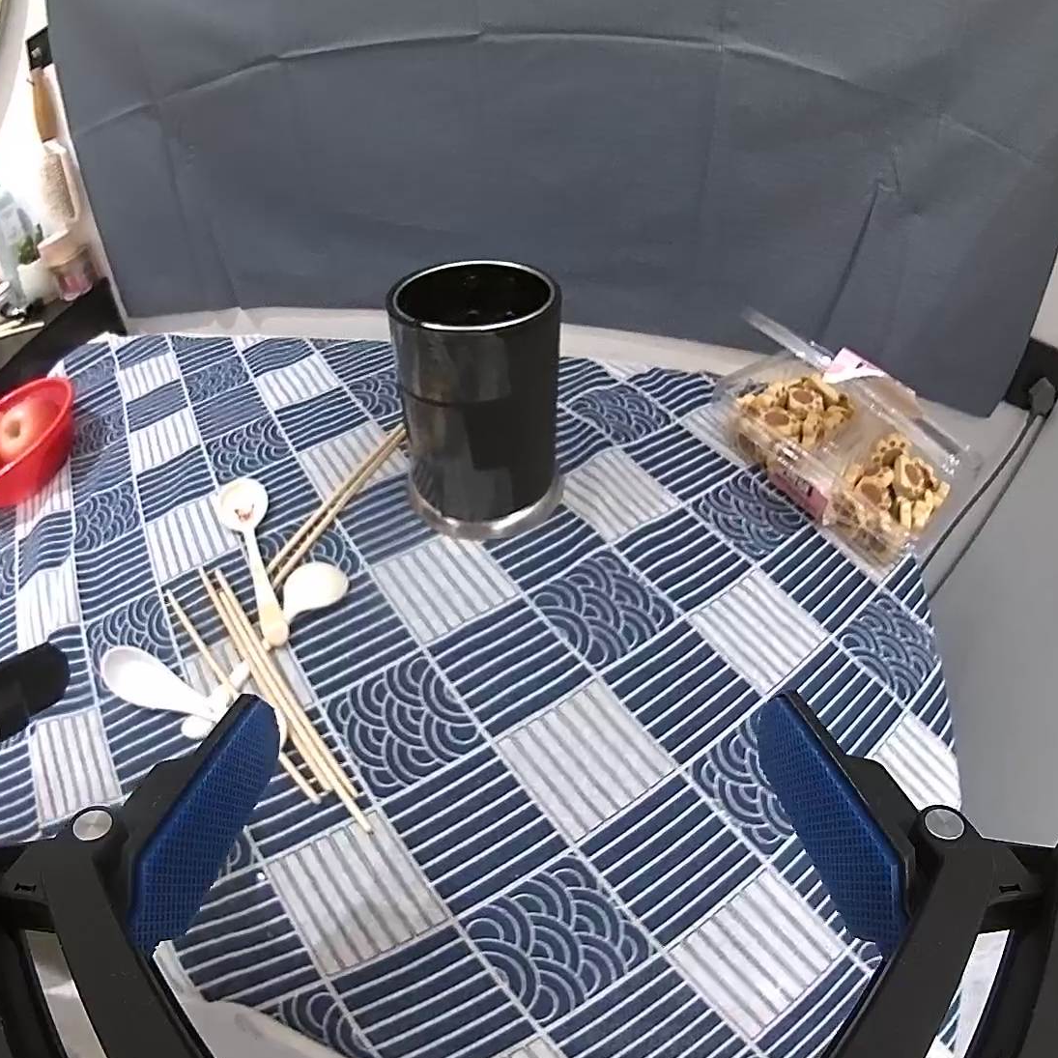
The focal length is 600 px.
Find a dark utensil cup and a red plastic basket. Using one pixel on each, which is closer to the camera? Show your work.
Dark utensil cup: at (476, 328), depth ≈ 30.7 cm
Red plastic basket: at (10, 485), depth ≈ 42.0 cm
Compare the depths: 30.7 < 42.0
Closer: dark utensil cup
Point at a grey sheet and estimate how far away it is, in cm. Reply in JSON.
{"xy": [814, 109], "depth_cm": 36.1}
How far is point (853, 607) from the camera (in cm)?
37.0
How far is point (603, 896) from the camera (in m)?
0.257
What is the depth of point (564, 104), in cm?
42.3
